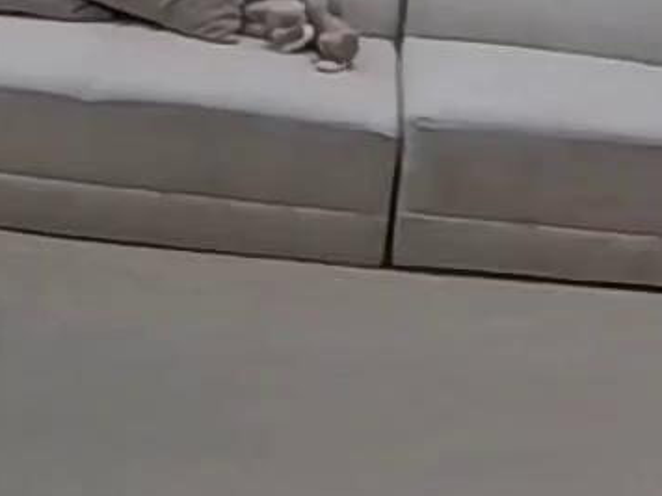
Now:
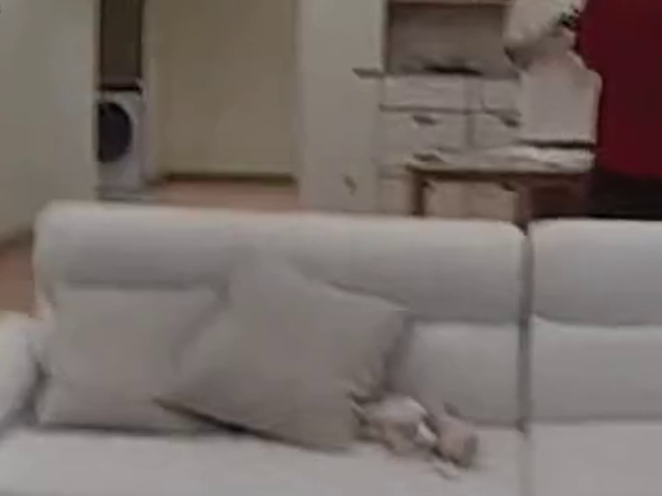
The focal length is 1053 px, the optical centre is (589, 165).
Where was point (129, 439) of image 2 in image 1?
[15, 20]
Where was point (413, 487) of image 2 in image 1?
[292, 78]
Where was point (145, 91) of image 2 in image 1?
out of view
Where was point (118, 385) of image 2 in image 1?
out of view
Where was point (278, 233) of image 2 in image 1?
out of view
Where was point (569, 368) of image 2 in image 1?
out of view
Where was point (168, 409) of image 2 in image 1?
out of view
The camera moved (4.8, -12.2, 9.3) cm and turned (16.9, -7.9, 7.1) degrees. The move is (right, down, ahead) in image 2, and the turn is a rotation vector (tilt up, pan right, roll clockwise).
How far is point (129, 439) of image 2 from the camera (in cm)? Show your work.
Match in image 1: (15, 20)
Lens distortion: too large to triangulate
Depth by eye: about 193.3 cm
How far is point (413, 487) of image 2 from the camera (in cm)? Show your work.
Match in image 1: (292, 78)
Lens distortion: too large to triangulate
Depth by eye: about 187.6 cm
